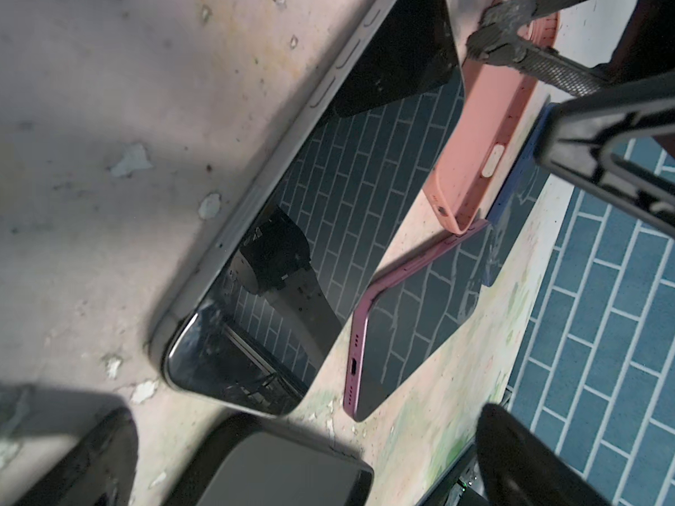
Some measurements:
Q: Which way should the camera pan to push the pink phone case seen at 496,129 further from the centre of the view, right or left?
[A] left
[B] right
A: A
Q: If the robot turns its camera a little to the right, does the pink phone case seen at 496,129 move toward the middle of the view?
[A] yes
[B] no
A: A
